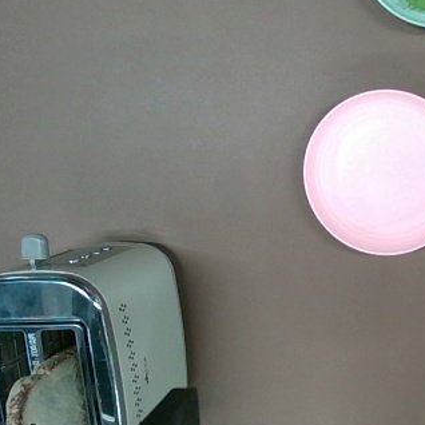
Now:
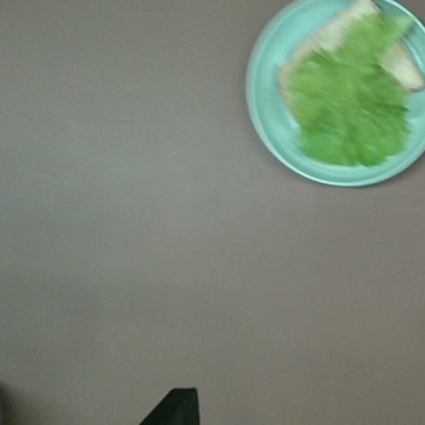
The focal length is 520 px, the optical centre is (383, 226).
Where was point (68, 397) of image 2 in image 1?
[230, 251]
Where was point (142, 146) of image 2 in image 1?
[261, 20]
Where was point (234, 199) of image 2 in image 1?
[349, 57]
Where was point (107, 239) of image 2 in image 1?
[242, 109]
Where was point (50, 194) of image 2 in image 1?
[186, 76]
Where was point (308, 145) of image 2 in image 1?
out of view
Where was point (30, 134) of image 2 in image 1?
[159, 24]
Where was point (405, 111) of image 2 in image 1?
out of view
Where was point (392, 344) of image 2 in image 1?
out of view
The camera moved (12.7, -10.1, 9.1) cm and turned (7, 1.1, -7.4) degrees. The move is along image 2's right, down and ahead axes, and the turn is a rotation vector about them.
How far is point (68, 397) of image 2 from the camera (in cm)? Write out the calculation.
In image 1: (230, 251)
Lens distortion: small
With the camera's turn undone = (230, 251) rotated by (-7, -1.1, 7.4) degrees = (211, 294)
Shift in x = 211 − 68 = 143 px
Pixels from centre = 211 − 383 = -172 px
Depth = (focal length × move right − pixels from centre × move ahead) ÷ shift = (520 × 12.7 − (-172) × 9.1) ÷ 143 = (6604 − (-1565.2)) ÷ 143 = 8169.2 ÷ 143 = 57.1 cm
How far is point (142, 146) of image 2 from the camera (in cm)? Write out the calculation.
In image 1: (261, 20)
Lens distortion: small
With the camera's turn undone = (261, 20) rotated by (-7, -1.1, 7.4) degrees = (278, 76)
Shift in x = 278 − 142 = 136 px
Pixels from centre = 278 − 383 = -105 px
Depth = (focal length × move right − pixels from centre × move ahead) ÷ shift = (520 × 12.7 − (-105) × 9.1) ÷ 136 = (6604 − (-955.5)) ÷ 136 = 7559.5 ÷ 136 = 55.6 cm
